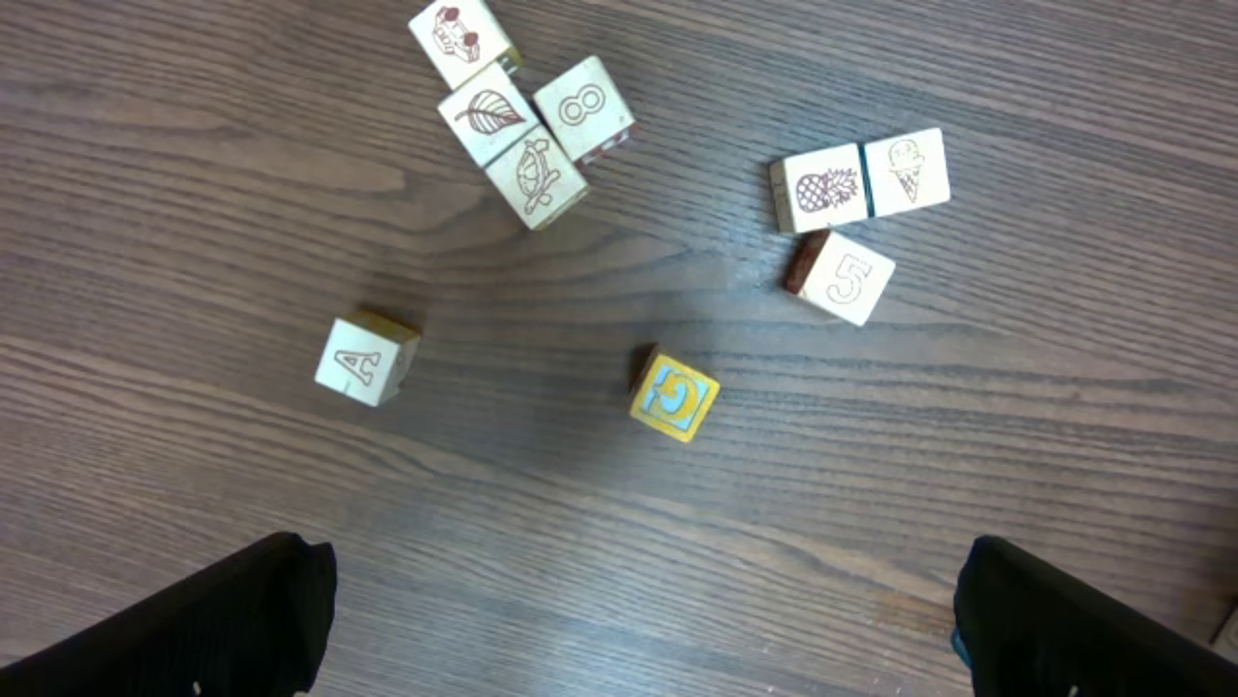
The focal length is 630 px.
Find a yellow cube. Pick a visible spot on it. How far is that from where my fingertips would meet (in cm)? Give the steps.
Where the fingertips would meet: pixel (615, 573), depth: about 9.5 cm
Yellow cube: pixel (677, 390), depth: about 26.5 cm
Forward = object depth - fingertip depth = 26.5 - 9.5 = 17.0 cm
Right of the fingertips: about 2.5 cm
Down from the fingertips: about -1.7 cm
Straight-line distance = sqrt(forward^2 + right^2 + down^2) = sqrt(17.0^2 + 2.5^2 + (-1.7)^2) = 17.3 cm
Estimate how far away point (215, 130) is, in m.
0.281
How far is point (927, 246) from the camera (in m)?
0.282
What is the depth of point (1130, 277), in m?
0.282
